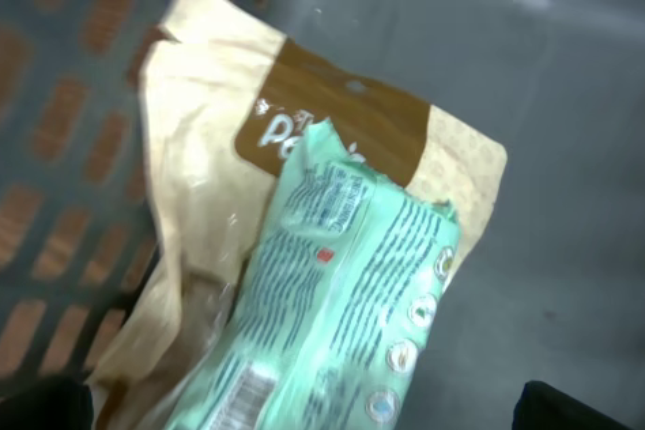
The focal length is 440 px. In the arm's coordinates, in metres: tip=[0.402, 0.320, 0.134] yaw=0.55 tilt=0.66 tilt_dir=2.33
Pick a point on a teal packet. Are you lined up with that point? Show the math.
Teal packet: pixel (287, 408)
Where the gripper would land if lowered vertically: (319, 375)
Gap right in the picture: about -0.010 m
Gap up in the picture: about -0.011 m
Picture right, in the arm's axes = (cos(yaw), sin(yaw)) = (cos(0.55), sin(0.55)) = (0.853, 0.523)
Picture up, in the arm's axes = (-sin(yaw), cos(yaw)) = (-0.523, 0.853)
Move = gap right * picture right + gap up * picture up = -0.010 * (0.853, 0.523) + (-0.011) * (-0.523, 0.853) = (-0.003, -0.015) m
Target = tip + move = (0.402, 0.320) + (-0.003, -0.015) = (0.399, 0.305) m
Length of the move = sqrt((-0.003)^2 + (-0.015)^2) = 0.015 m
Lined up (within 0.02 m)? 0.015 < 0.02, so yes
